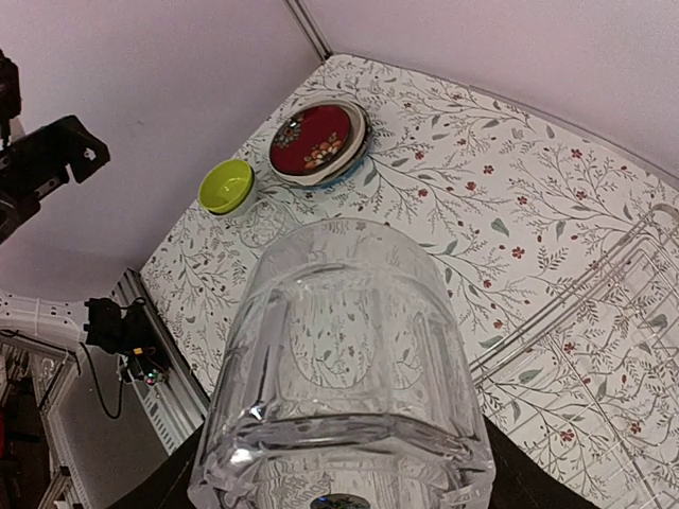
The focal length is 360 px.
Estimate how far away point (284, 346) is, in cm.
7.8
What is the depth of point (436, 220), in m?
0.508
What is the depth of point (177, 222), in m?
0.812
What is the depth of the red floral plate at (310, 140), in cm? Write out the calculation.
Real size ≈ 15.8 cm
Edge pixels: (272, 165), (347, 115)
Apparent size = √((347 − 272)² + (165 − 115)²) = 90 px
Depth = focal length × real size ÷ apparent size = 360 × 15.8 ÷ 90 = 63.2 cm
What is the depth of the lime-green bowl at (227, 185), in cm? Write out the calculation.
Real size ≈ 11.2 cm
Edge pixels: (205, 208), (249, 164)
Apparent size = √((249 − 205)² + (208 − 164)²) = 62 px
Depth = focal length × real size ÷ apparent size = 360 × 11.2 ÷ 62 = 65.0 cm
